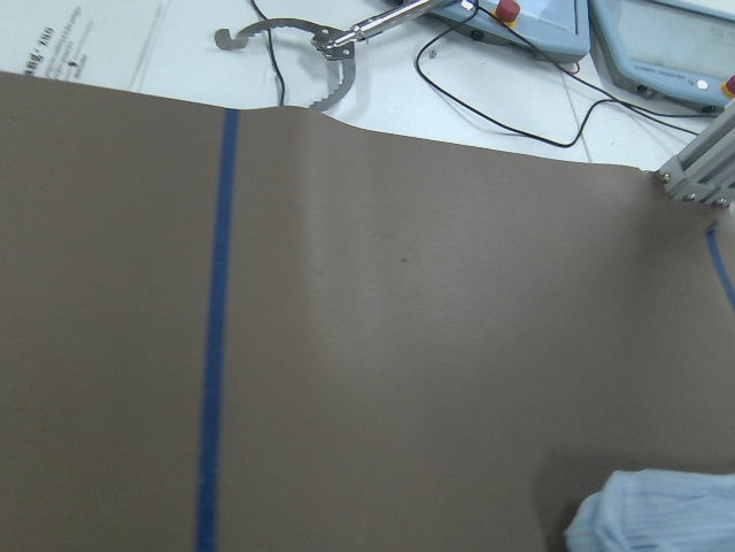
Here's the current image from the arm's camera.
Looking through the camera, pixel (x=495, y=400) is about 33.0 centimeters away.
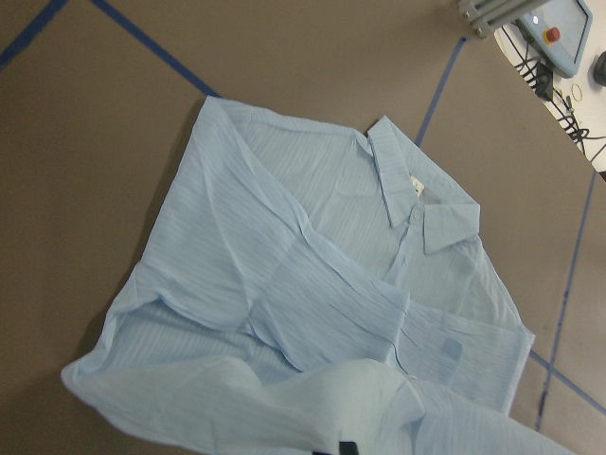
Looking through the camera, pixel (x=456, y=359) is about 57.9 centimeters away.
